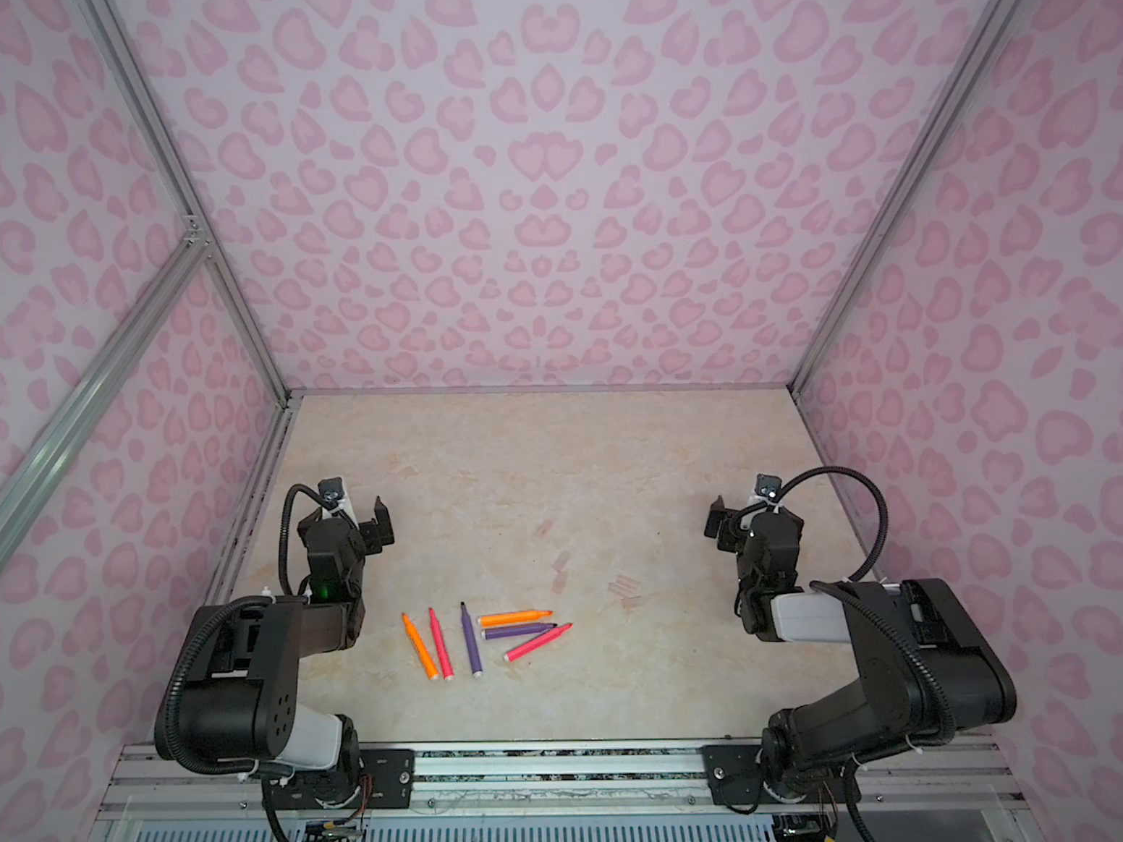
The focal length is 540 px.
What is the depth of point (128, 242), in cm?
80.0
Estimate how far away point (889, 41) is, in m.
0.765
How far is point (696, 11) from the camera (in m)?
0.748
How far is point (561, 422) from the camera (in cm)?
118.0
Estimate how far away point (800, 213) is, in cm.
95.4
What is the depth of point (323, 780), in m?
0.681
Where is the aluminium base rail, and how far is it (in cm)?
(640, 780), 76.2 cm
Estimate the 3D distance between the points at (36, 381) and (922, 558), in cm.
131.9
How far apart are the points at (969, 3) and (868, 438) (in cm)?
67.1
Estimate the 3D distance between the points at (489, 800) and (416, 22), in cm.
107.8
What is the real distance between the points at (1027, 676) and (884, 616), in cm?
46.7
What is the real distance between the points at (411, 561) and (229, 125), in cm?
76.5
